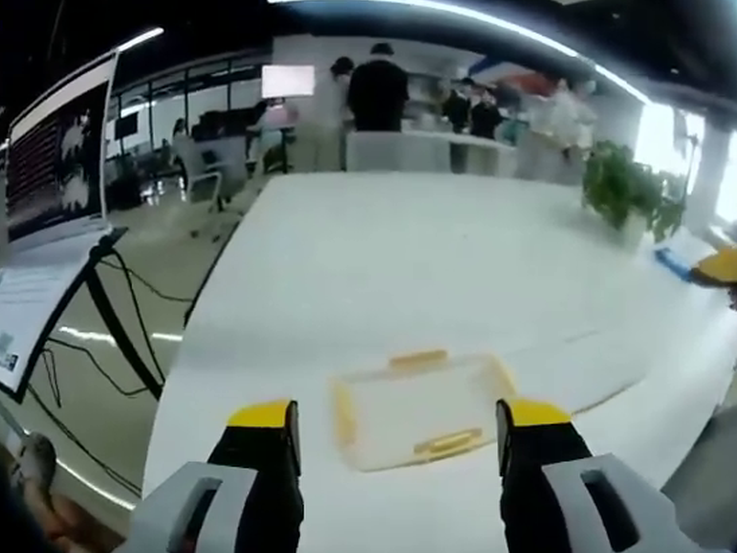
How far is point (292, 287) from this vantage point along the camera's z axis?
1.498 feet

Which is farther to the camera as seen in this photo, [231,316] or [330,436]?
[231,316]

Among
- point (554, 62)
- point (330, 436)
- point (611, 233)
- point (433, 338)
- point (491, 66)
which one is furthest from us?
point (491, 66)

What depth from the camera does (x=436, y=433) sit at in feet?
0.79

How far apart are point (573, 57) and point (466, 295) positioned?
15.099 ft

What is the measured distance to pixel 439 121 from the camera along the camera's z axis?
3.57 meters

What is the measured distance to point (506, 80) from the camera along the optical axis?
3283 millimetres

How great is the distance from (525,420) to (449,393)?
22.2 cm

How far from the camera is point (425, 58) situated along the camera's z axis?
134.54 inches

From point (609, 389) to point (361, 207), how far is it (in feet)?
2.31

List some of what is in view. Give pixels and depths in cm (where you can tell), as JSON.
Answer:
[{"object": "clear container", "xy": [421, 412]}, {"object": "white table", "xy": [404, 254], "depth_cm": 54.6}]

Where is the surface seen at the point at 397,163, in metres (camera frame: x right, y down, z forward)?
(0.111, -0.458, 1.094)

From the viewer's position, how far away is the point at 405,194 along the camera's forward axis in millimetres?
890

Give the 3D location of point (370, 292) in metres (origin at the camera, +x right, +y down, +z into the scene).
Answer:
(0.003, 0.025, 0.444)

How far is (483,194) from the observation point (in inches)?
36.77

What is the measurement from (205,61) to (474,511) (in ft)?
16.98

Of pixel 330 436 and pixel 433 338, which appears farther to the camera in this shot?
pixel 433 338

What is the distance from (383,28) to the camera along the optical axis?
117.65 inches
